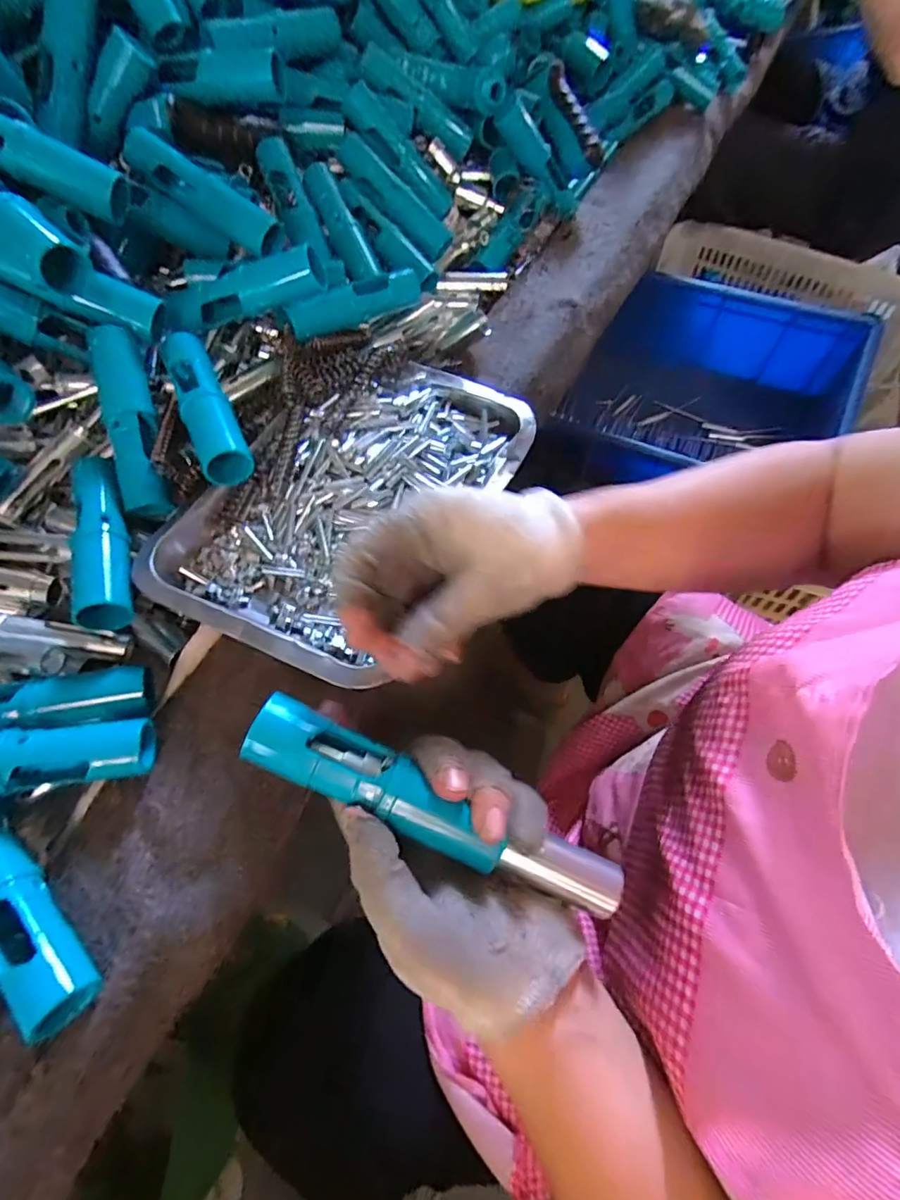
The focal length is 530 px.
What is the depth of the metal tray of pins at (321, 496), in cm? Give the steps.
Edges: (428, 366), (247, 646)
Real size ≈ 22.8 cm
Apparent size = √((428 − 247)² + (646 − 366)²) = 333 px
Distance = focal length × real size / apparent size = 530 × 22.8 / 333 = 36.3 cm
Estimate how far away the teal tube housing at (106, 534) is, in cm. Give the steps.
Edges: (102, 458), (102, 630)
Real size ≈ 10.6 cm
Apparent size = 630 − 458 = 172 px
Distance = focal length × real size / apparent size = 530 × 10.6 / 172 = 32.7 cm
